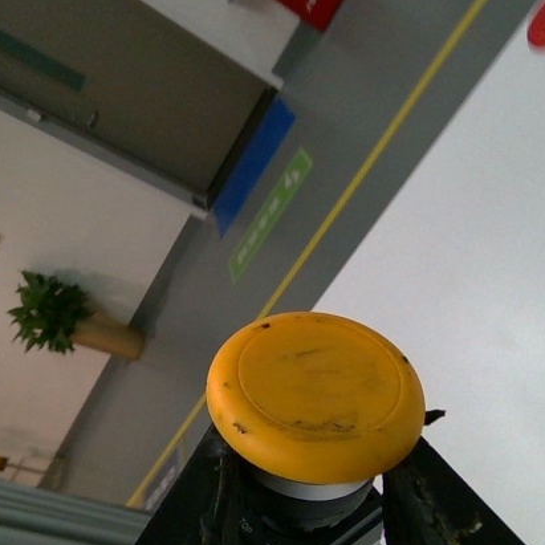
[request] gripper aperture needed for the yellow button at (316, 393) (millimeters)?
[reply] Looks like 35 mm.
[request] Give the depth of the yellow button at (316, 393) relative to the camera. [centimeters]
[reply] I'd say 8.3 cm.
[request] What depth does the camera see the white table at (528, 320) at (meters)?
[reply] The depth is 0.296 m.
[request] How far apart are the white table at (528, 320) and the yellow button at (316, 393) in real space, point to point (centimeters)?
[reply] Around 25.9 cm, point to point.
